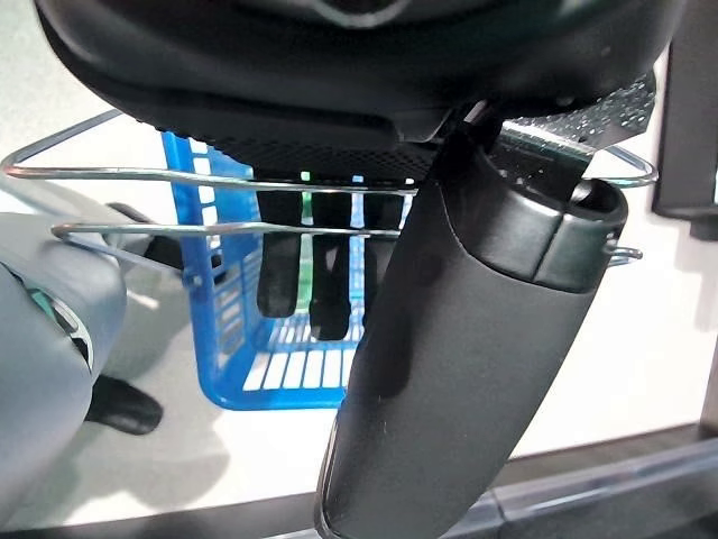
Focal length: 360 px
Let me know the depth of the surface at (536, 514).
Approximately 0.590 m.
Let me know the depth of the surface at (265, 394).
Approximately 0.304 m.
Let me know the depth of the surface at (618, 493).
Approximately 0.644 m.
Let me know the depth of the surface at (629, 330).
Approximately 0.794 m.
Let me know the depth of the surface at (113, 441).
Approximately 0.530 m.
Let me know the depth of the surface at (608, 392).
Approximately 0.801 m.
